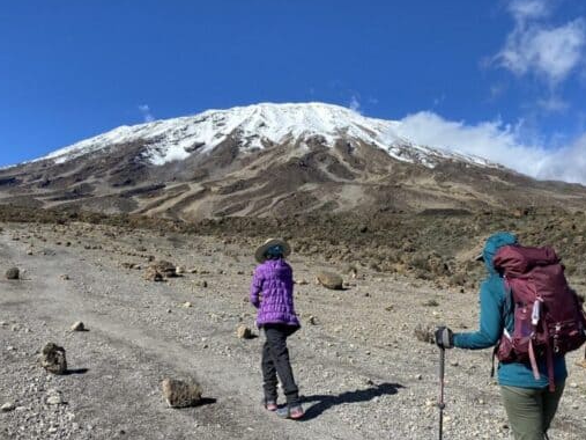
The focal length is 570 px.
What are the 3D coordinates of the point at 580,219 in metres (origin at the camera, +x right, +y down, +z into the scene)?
(14.99, -0.04, 28.60)

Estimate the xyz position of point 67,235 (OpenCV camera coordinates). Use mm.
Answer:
(-11689, 882, 30906)

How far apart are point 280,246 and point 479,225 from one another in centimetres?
3022

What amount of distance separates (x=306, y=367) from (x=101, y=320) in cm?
503

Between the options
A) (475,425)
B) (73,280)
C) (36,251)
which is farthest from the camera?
(36,251)

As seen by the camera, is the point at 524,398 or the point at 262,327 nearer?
the point at 524,398

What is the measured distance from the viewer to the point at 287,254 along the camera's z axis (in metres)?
6.85

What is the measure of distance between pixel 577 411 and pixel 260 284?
13.8 ft

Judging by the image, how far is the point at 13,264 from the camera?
64.2 feet

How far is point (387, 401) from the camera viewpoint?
6915mm

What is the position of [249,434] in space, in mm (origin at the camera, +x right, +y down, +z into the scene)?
(-445, 2192, 5749)

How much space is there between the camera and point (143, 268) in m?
21.0

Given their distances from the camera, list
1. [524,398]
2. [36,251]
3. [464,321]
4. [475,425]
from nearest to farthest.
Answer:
1. [524,398]
2. [475,425]
3. [464,321]
4. [36,251]

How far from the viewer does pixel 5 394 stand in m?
6.79

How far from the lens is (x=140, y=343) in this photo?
9.68 meters

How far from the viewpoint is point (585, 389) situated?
768cm

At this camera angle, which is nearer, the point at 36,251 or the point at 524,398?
the point at 524,398

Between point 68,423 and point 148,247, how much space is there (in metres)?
23.9

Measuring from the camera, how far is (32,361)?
8252mm

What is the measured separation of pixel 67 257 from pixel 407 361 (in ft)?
55.4

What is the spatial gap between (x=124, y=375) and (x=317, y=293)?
10249 mm

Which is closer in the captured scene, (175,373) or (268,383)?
(268,383)

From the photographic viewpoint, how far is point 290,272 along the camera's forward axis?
22.1ft
